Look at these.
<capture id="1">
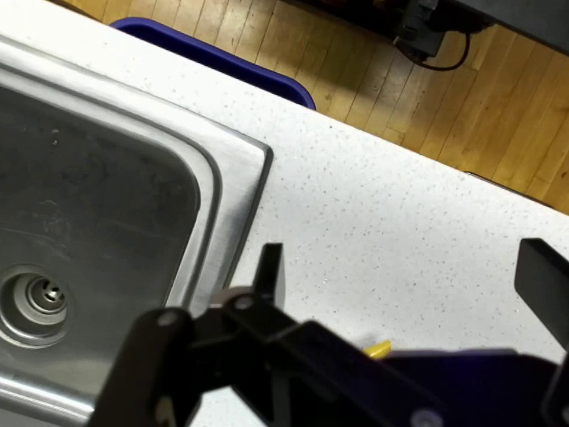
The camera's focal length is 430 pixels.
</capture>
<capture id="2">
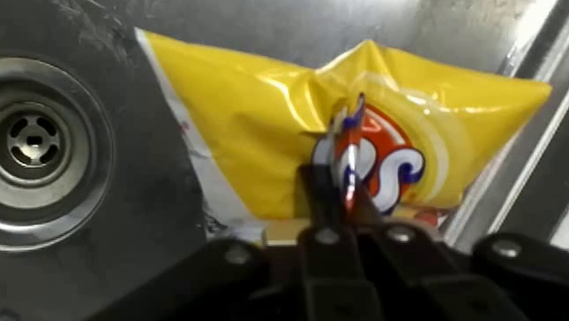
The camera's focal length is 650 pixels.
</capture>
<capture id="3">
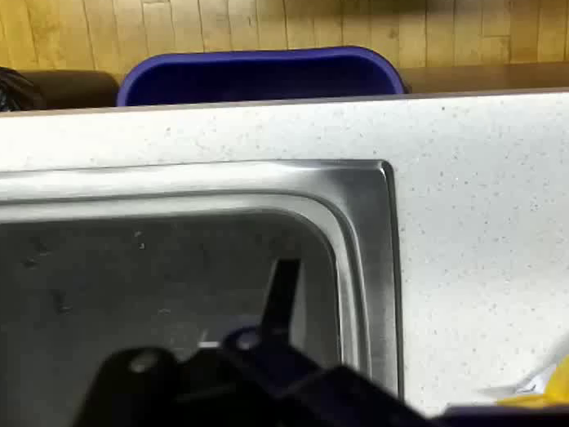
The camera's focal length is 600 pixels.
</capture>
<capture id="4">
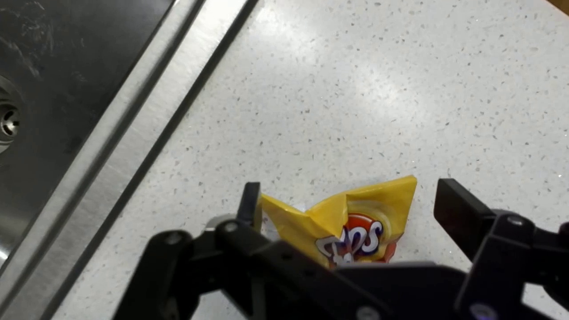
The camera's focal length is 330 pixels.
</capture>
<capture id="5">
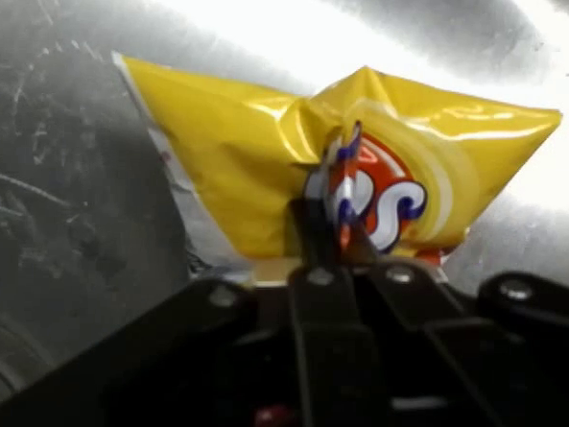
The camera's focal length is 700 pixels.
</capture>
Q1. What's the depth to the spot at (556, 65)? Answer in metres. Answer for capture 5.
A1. 0.246

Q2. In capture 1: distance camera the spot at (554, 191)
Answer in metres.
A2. 1.189

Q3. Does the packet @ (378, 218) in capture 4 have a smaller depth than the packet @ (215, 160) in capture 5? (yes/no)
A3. No

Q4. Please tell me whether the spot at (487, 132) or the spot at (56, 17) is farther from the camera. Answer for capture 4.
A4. spot at (56, 17)

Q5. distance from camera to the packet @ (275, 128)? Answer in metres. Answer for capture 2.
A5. 0.162

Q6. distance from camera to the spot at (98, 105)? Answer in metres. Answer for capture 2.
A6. 0.364

